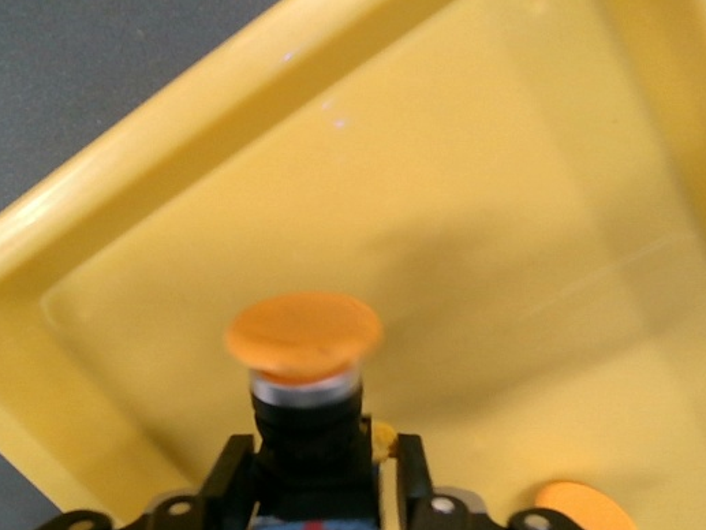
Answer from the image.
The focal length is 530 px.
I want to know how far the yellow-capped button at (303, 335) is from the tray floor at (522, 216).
roughly 9.6 centimetres
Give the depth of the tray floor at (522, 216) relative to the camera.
roughly 18.5 centimetres
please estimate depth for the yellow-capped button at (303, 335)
roughly 13.2 centimetres
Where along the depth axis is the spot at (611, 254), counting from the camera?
roughly 19.0 centimetres
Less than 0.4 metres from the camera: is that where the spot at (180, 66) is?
yes
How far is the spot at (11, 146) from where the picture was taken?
roughly 17.6 centimetres
